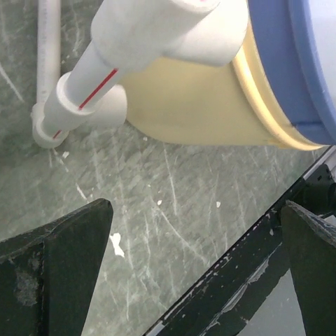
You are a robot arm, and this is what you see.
The straight-line distance between the surface at <258, 229> and the surface at <247, 151> is 14.2 centimetres.
The photo places the surface at <247, 151> at a depth of 54.3 centimetres.
In camera coordinates, the blue-rimmed tan bucket at pixel <191, 105> has a depth of 29.7 centimetres.
In camera coordinates, the surface at <319, 284> has a depth of 9.2 centimetres.
The surface at <100, 185> lies at roughly 41.1 centimetres from the camera.
Measured from the camera, the closer of the surface at <94, 72> and the surface at <258, 229> is the surface at <94, 72>.
